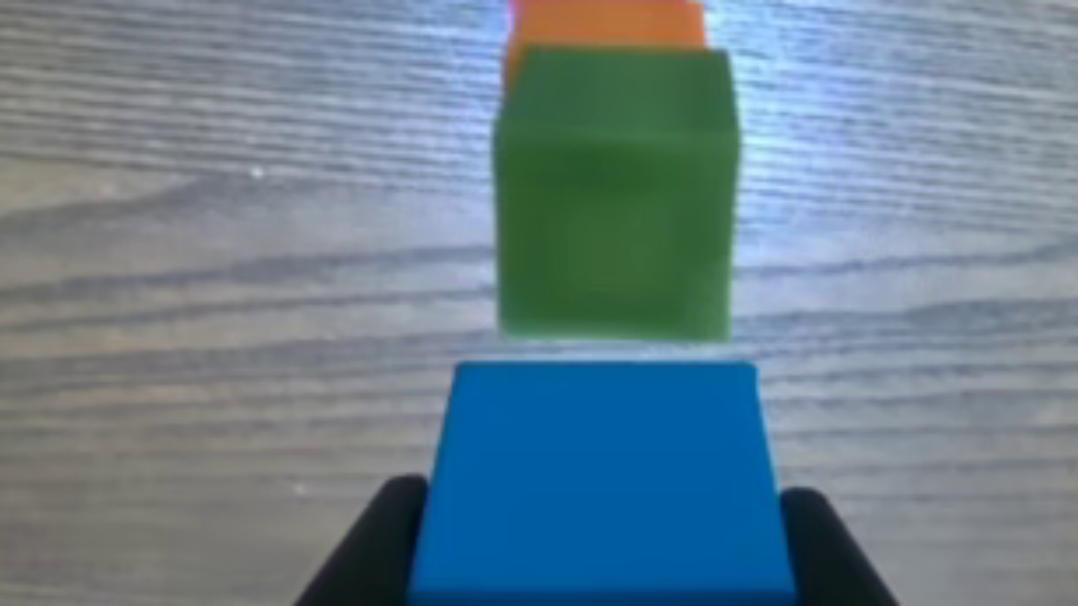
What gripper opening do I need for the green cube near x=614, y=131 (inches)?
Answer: around 1.0 in
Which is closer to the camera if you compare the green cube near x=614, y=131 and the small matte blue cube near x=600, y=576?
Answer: the small matte blue cube
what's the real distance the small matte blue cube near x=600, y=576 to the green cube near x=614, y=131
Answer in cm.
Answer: around 5.7 cm
